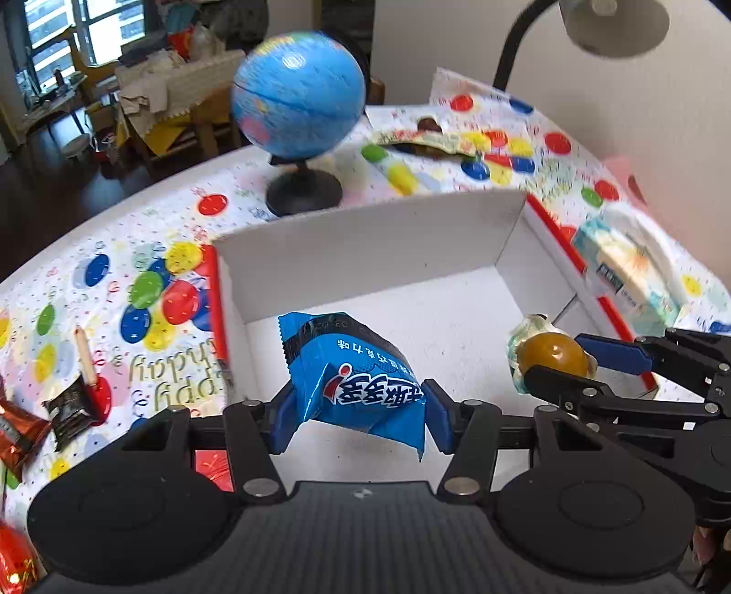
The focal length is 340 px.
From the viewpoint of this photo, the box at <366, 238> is 273 millimeters away.
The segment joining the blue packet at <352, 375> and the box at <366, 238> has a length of 167 millimeters.
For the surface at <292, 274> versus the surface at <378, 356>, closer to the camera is the surface at <378, 356>.
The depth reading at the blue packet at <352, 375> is 127 millimeters.
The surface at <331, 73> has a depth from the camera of 255 millimeters.
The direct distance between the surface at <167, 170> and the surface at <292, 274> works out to 1848 millimeters.
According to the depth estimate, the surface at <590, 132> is 518 millimeters from the camera.
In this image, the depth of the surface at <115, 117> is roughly 1864 millimeters.
